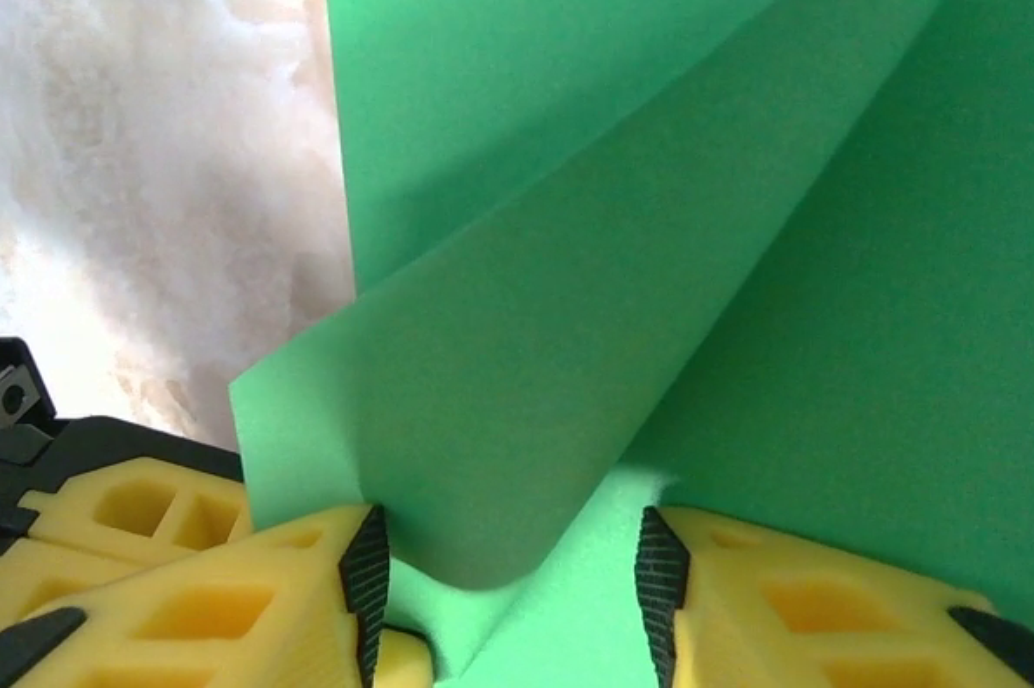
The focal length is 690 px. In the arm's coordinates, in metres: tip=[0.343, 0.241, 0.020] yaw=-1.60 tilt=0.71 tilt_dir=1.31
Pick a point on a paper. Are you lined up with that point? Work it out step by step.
Paper: at (596, 197)
Spot straight below the gripper: (519, 536)
Gap right in the picture ≈ 0.012 m
Gap up in the picture ≈ 0.048 m
Picture right, in the arm's axes = (cos(yaw), sin(yaw)) = (cos(-1.60), sin(-1.60)) = (-0.029, -1.000)
Picture up, in the arm's axes = (-sin(yaw), cos(yaw)) = (1.000, -0.029)
Move = gap right × picture right + gap up × picture up = 0.012 × (-0.029, -1.000) + 0.048 × (1.000, -0.029) = (0.048, -0.013) m
New position = tip + move = (0.343, 0.241) + (0.048, -0.013) = (0.391, 0.228) m
Length of the move = √(0.048² + (-0.013)²) = 0.050 m
Lined up (within 0.02 m)? 0.050 ≥ 0.02, so no
